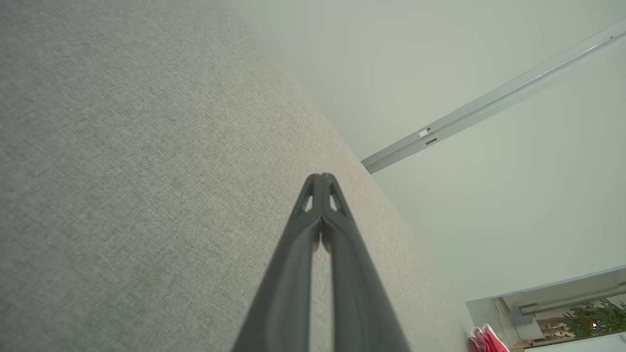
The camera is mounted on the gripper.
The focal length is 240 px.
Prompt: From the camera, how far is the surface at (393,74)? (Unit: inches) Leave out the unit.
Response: 25.8

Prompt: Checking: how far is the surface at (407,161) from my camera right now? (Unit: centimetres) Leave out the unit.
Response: 81.1

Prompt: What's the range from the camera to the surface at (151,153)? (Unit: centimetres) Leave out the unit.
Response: 16.0

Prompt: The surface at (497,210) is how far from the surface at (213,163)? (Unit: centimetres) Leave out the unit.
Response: 100.8

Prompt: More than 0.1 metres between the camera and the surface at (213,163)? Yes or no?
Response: yes

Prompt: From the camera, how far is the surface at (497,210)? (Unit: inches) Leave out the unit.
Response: 33.4

